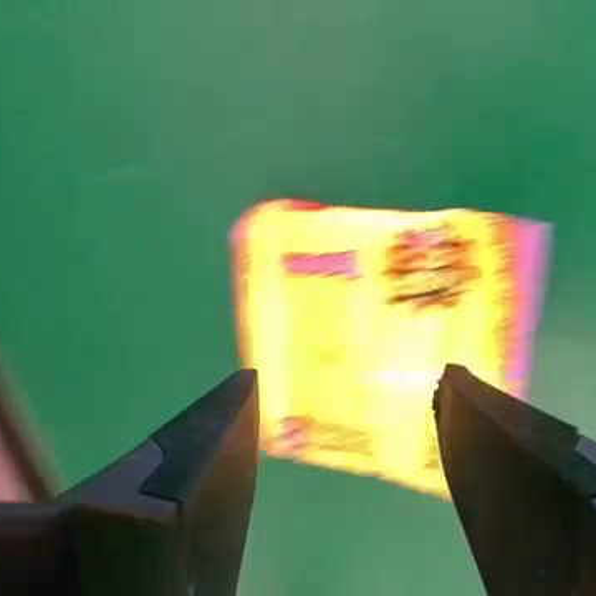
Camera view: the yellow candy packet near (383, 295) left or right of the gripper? right
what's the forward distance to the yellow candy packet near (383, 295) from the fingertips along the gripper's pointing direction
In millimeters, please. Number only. 38
